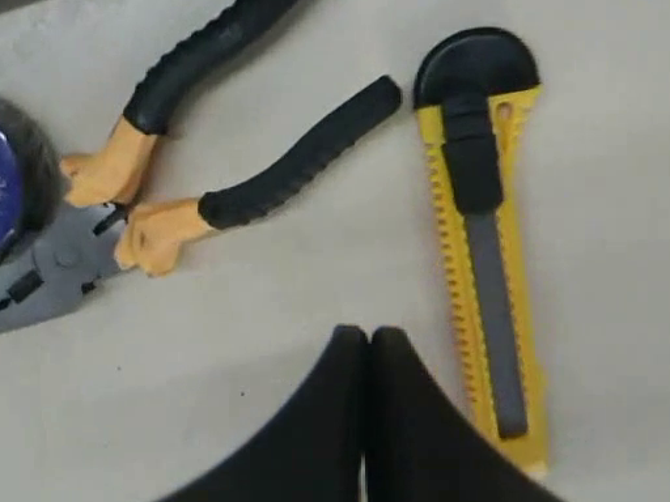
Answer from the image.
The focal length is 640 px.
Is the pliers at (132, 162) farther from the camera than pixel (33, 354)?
No
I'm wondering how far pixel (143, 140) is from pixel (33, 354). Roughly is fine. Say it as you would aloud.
Eighty-seven millimetres
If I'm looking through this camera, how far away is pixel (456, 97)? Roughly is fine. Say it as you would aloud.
One hundred ninety millimetres
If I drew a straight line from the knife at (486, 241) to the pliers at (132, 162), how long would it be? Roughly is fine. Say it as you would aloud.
One hundred nine millimetres
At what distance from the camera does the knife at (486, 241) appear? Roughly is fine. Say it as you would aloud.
Two hundred one millimetres
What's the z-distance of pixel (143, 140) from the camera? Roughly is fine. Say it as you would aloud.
One hundred ninety millimetres
